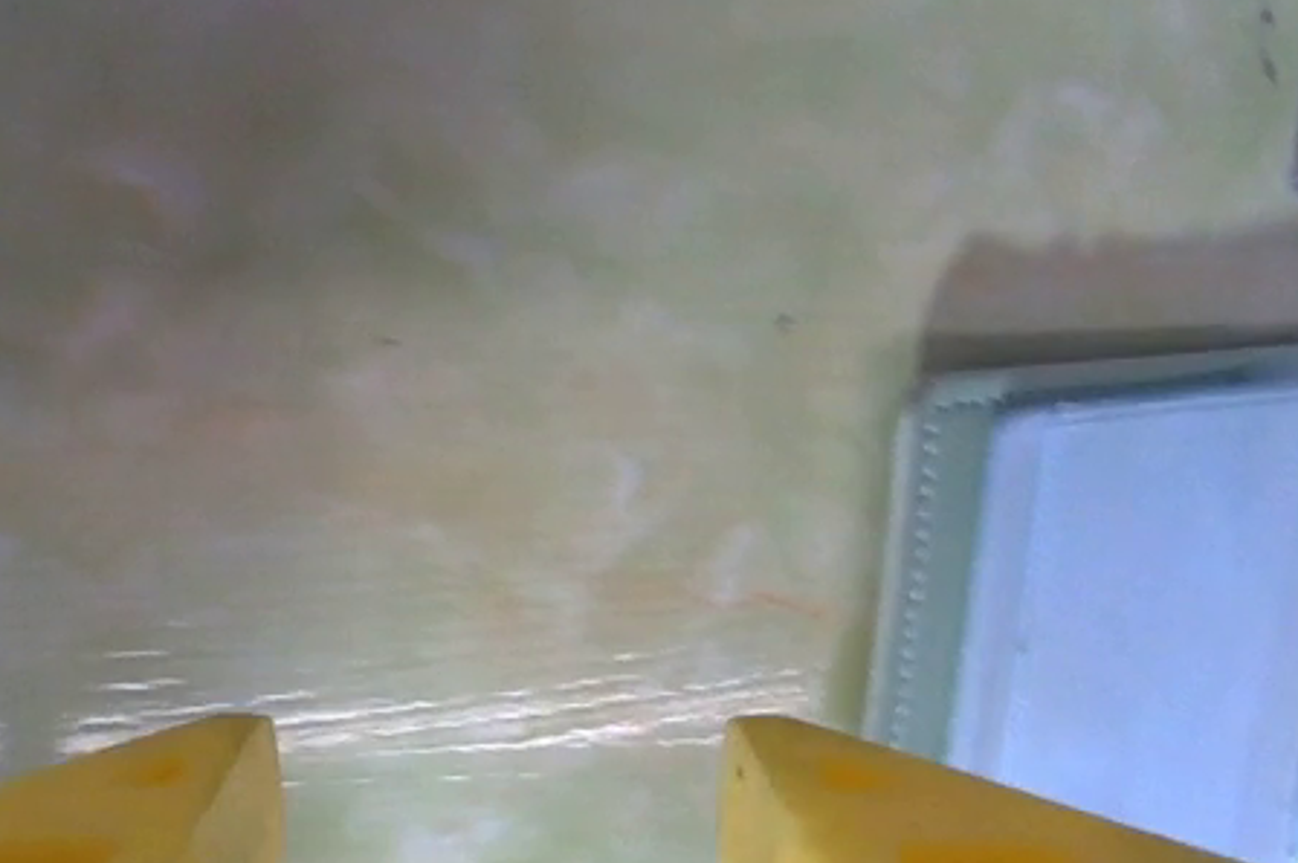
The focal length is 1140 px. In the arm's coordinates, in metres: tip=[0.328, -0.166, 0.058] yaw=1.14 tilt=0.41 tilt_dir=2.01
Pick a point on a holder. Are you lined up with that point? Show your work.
Holder: at (1180, 580)
Going straight down, the gripper lands at: (397, 518)
Offset right in the picture ≈ 0.111 m
Offset up in the picture ≈ -0.016 m
Picture right, in the arm's axes = (cos(yaw), sin(yaw)) = (cos(1.14), sin(1.14)) = (0.418, 0.909)
Picture up, in the arm's axes = (-sin(yaw), cos(yaw)) = (-0.909, 0.418)
Move = offset right × picture right + offset up × picture up = 0.111 × (0.418, 0.909) + (-0.016) × (-0.909, 0.418) = (0.061, 0.094) m
Goal = tip + move = (0.328, -0.166) + (0.061, 0.094) = (0.389, -0.072) m
Length of the move = √(0.061² + 0.094²) = 0.112 m
Lined up (within 0.02 m)? 0.112 ≥ 0.02, so no
